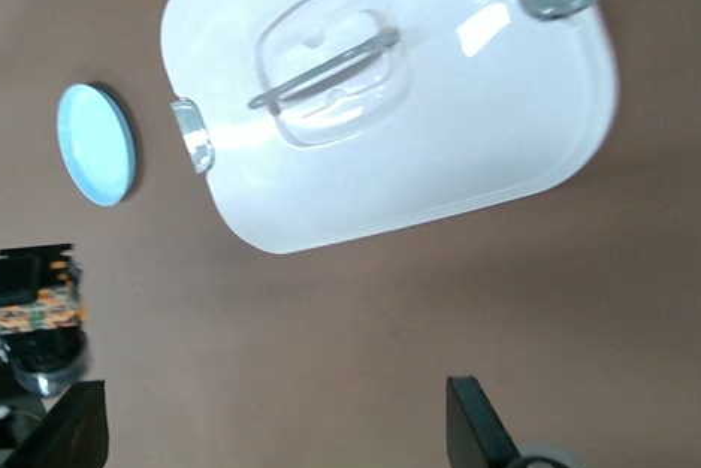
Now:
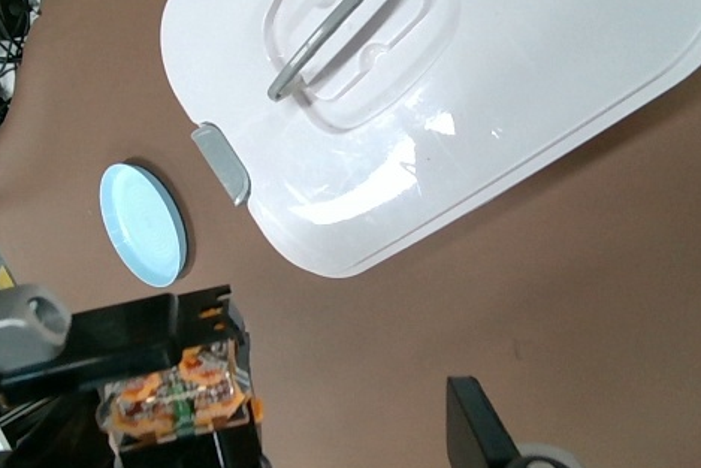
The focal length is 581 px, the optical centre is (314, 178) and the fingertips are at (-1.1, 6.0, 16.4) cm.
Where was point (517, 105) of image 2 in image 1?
[433, 171]
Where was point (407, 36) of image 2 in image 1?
[366, 92]
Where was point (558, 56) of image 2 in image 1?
[468, 147]
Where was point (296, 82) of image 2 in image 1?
[273, 97]
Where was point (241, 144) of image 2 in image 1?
[214, 126]
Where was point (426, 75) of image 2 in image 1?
[374, 126]
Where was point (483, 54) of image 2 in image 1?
[418, 127]
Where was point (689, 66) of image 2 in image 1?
[549, 184]
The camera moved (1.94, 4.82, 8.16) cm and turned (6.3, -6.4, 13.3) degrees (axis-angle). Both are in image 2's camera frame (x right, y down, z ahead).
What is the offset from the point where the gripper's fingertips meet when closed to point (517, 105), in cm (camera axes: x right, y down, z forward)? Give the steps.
Match in image 1: (433, 171)
Lens distortion: small
Corrected for the turn = (433, 171) rotated by (-6.3, 6.4, -13.3) degrees = (505, 199)
Parallax in y = 199 - 105 = 94 px
Pixels from centre = 199 - 178 = 21 px
Depth = (focal length * move down - pixels from centre * move ahead) / parallax = (581 * 4.82 - 21 * 8.16) / 94 = (2800.42 - 171.36) / 94 = 2629.06 / 94 = 28.0 cm
Right of the camera = (x - centre x) * depth / focal length = (517 - 314) * 28.0 / 581 = 9.8 cm
Down from the camera = (y - centre y) * depth / focal length = (105 - 178) * 28.0 / 581 = -3.5 cm
From the fingertips = (right, down, depth) - fingertips = (9.8, -3.5, 28.0) - (-1.1, 6.0, 16.4) = (10.9, -9.5, 11.6) cm
Would the fingertips close on that exact spot? no
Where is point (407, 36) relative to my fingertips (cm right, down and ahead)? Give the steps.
Match in image 1: (366, 92)
Lens distortion: small
Corrected for the turn = (366, 92) rotated by (-6.3, 6.4, -13.3) degrees = (417, 138)
Parallax in y = 138 - 36 = 102 px
Pixels from centre = 138 - 178 = -40 px
Depth = (focal length * move down - pixels from centre * move ahead) / parallax = (581 * 4.82 - (-40) * 8.16) / 102 = (2800.42 - (-326.4)) / 102 = 3126.82 / 102 = 30.7 cm
Right of the camera = (x - centre x) * depth / focal length = (407 - 314) * 30.7 / 581 = 4.9 cm
Down from the camera = (y - centre y) * depth / focal length = (36 - 178) * 30.7 / 581 = -7.5 cm
From the fingertips = (right, down, depth) - fingertips = (4.9, -7.5, 30.7) - (-1.1, 6.0, 16.4) = (6.0, -13.5, 14.3) cm
Would the fingertips close on that exact spot? no
